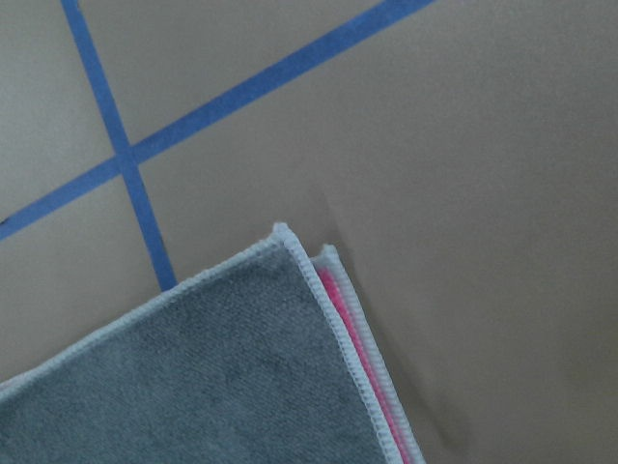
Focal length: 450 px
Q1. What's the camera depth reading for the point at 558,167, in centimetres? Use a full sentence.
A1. The scene depth at the point at 558,167 is 15.8 cm.

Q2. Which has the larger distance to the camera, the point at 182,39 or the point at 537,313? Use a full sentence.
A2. Out of the point at 182,39 and the point at 537,313, the one further from the camera is the point at 182,39.

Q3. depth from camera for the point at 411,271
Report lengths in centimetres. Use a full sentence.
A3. The depth of the point at 411,271 is 17.7 cm.

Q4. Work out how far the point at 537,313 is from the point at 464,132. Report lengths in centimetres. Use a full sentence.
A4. The actual distance between the point at 537,313 and the point at 464,132 is close to 7.2 cm.

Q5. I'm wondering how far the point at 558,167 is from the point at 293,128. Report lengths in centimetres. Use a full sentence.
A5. Taking depth into account, the point at 293,128 and the point at 558,167 are 10.3 cm apart.

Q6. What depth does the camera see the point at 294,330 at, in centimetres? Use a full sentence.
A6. The distance between the lens and the point at 294,330 is 18.9 cm.

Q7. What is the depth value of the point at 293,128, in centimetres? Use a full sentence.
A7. Looking through the camera, the point at 293,128 is about 19.1 cm away.

